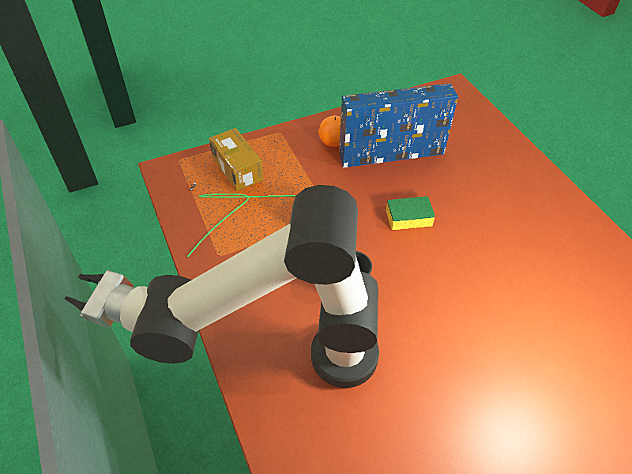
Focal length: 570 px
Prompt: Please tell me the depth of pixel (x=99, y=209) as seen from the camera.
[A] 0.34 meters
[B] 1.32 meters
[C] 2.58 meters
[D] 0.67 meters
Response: [C] 2.58 meters

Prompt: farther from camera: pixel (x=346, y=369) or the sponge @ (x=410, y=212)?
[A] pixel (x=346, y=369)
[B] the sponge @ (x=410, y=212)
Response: [B] the sponge @ (x=410, y=212)

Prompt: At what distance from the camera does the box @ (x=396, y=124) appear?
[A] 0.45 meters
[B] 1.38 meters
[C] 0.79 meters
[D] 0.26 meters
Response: [B] 1.38 meters

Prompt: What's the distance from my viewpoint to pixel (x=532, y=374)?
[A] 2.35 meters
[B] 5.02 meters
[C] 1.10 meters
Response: [C] 1.10 meters

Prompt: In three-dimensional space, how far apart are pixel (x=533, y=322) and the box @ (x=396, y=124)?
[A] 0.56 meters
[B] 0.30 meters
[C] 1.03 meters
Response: [A] 0.56 meters

